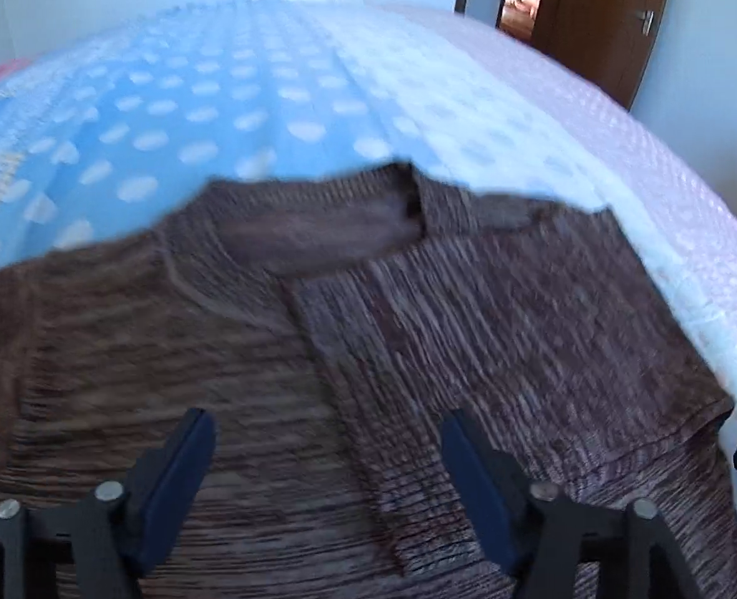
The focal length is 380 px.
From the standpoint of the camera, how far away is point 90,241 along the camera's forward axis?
0.576 feet

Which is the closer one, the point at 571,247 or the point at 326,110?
the point at 571,247

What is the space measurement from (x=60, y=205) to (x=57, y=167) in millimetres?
65

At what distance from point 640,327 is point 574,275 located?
0.174ft

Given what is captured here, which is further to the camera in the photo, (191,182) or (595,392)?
(191,182)

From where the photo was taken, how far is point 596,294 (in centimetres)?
19.0

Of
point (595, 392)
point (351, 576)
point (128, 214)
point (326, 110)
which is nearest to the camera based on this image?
point (351, 576)

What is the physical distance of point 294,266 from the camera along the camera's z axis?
0.571 feet

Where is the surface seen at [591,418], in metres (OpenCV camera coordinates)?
(0.102, 0.051, 0.144)

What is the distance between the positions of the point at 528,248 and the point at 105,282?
0.22 metres

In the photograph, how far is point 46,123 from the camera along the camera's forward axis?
0.887 ft

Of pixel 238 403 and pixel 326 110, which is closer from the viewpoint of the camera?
pixel 238 403

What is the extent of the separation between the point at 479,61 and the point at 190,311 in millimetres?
576

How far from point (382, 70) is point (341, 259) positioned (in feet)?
1.06

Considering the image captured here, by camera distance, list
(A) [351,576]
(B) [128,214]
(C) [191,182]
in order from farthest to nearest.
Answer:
(C) [191,182], (B) [128,214], (A) [351,576]

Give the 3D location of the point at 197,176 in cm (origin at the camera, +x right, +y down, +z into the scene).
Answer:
(-10.9, -8.2, 22.2)

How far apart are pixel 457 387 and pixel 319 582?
0.293 feet

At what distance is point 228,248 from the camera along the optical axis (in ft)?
0.57

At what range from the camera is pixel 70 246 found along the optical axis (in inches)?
6.74

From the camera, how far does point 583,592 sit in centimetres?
9.9

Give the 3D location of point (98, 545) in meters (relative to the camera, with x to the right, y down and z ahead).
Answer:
(-0.049, 0.046, 0.047)

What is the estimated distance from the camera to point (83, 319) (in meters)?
0.14

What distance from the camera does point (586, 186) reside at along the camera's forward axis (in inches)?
11.38
